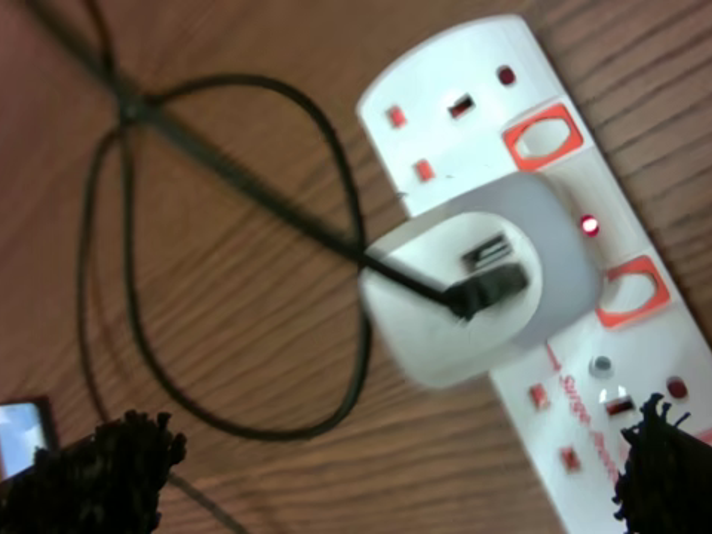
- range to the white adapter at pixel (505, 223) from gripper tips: 61 mm.
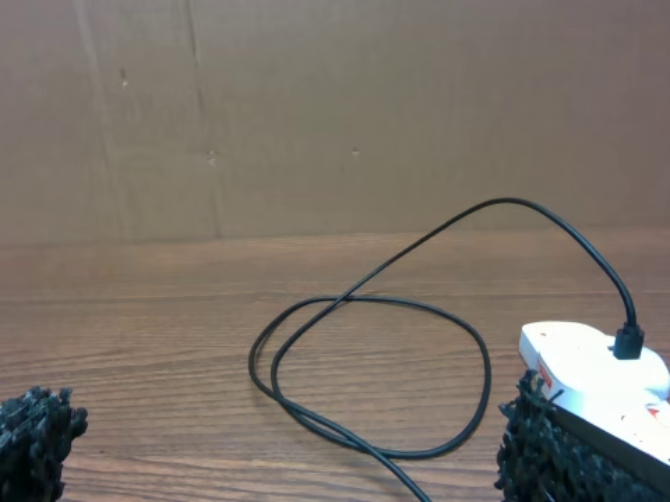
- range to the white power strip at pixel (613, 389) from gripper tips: 265 mm.
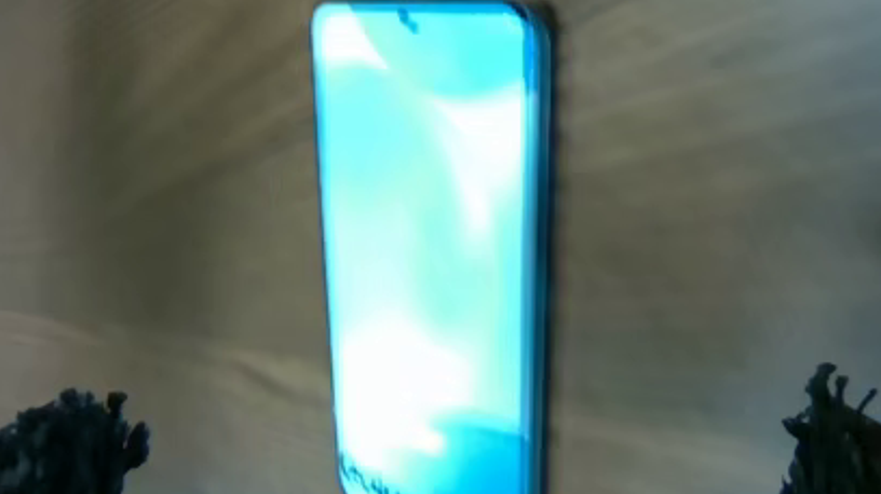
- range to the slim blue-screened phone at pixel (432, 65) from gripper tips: 95 mm.
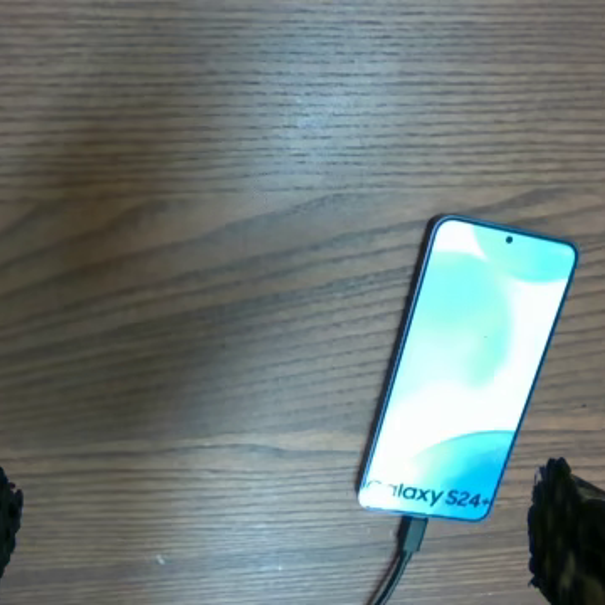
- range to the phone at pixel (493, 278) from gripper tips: 201 mm.
